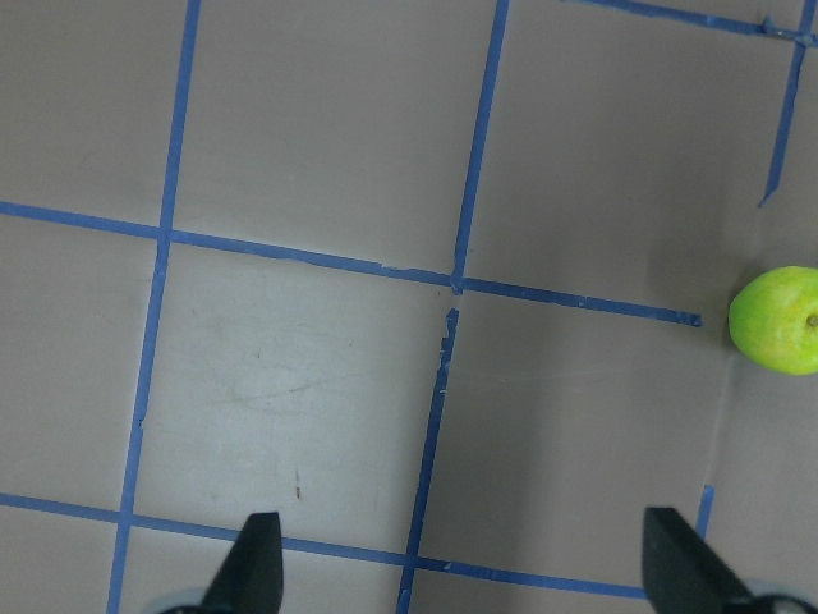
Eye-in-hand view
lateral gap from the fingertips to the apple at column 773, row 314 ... right by 25 centimeters
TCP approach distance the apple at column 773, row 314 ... 28 centimeters
